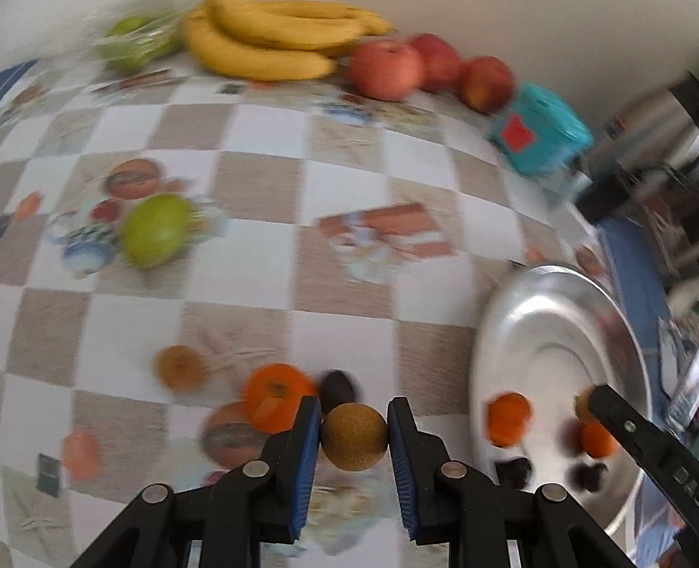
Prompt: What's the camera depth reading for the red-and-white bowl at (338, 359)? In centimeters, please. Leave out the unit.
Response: No red-and-white bowl in this image

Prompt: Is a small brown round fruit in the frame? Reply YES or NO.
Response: YES

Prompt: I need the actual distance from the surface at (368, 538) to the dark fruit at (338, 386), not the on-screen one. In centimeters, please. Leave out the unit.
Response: 9.4

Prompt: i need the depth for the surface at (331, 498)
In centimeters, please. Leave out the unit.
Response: 15.7

